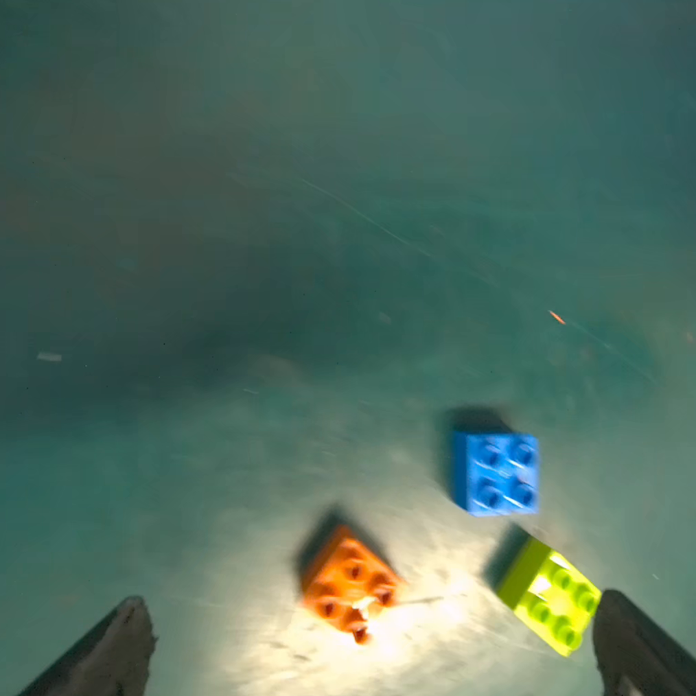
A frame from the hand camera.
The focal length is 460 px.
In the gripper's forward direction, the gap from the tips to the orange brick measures 0.056 m.
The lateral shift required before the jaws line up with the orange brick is 0.009 m to the left.
